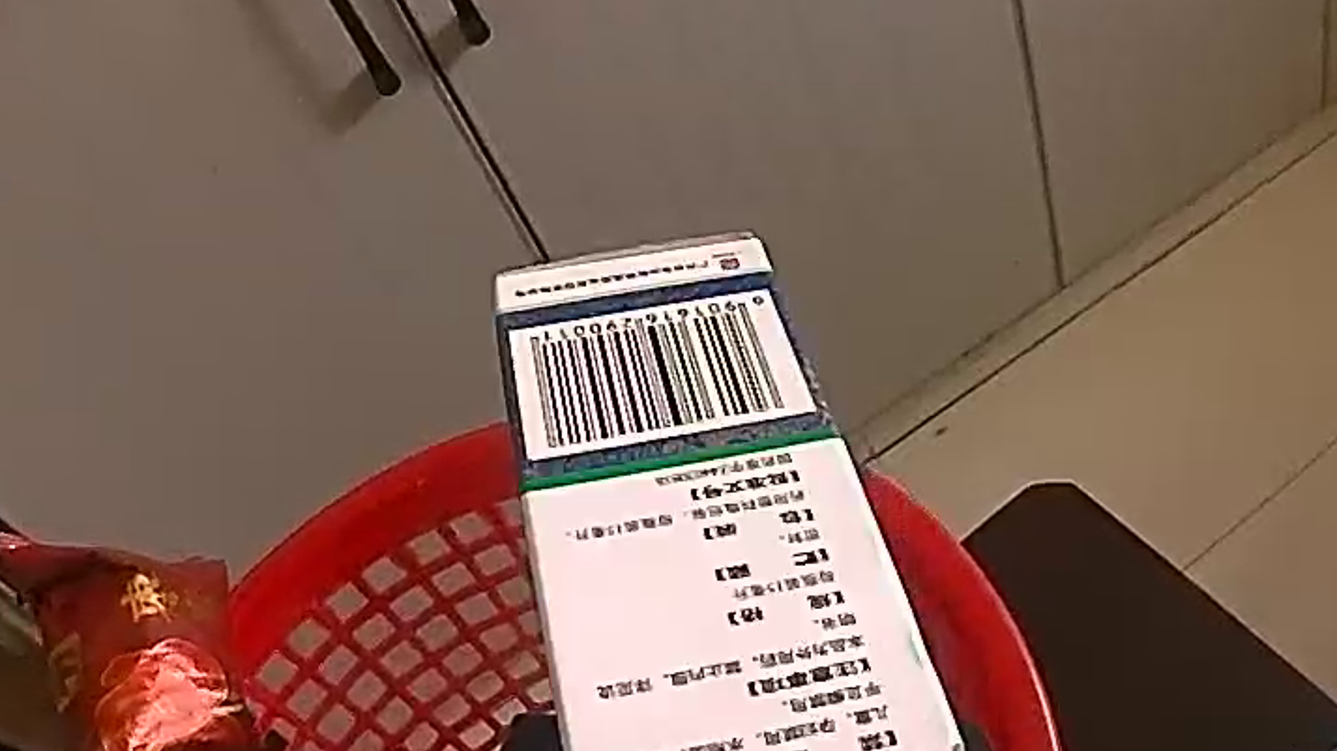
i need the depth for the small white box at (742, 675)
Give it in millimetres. From the lens, the small white box at (742, 675) is about 105 millimetres away.
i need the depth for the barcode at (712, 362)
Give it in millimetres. From the lens, the barcode at (712, 362) is about 130 millimetres away.
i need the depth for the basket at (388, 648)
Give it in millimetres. From the lens, the basket at (388, 648) is about 282 millimetres away.
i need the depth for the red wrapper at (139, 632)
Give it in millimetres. From the lens, the red wrapper at (139, 632) is about 170 millimetres away.
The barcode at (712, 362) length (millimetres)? Tip to tip, the barcode at (712, 362) measures about 31 millimetres.
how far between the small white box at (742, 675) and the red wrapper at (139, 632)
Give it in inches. The Euclidean distance from the small white box at (742, 675) to the red wrapper at (139, 632) measures 4.7 inches.
